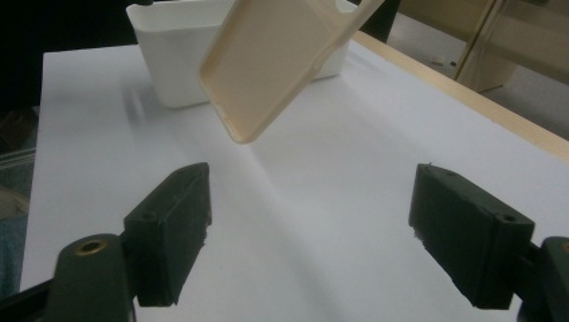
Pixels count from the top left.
Input: Depth comparison between pixel (404, 165) and pixel (360, 218): which is farther?
Output: pixel (404, 165)
Input: Between pixel (222, 129) and pixel (415, 22), which is further from where the shot was taken?
Output: pixel (415, 22)
Input: Calculate the distance from pixel (222, 91) to pixel (426, 87). Measure in inches.
Output: 12.9 inches
